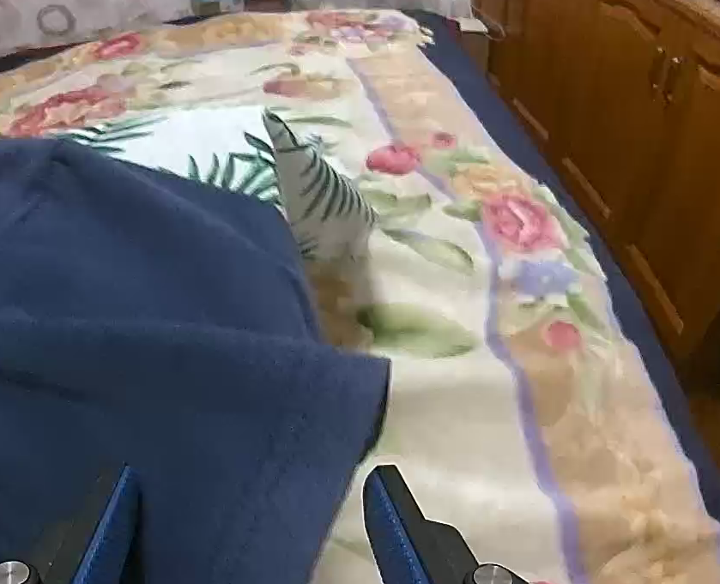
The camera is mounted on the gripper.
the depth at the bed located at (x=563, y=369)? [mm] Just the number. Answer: 484
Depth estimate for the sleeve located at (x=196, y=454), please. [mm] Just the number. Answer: 117
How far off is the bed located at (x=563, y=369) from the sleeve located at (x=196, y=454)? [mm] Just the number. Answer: 439
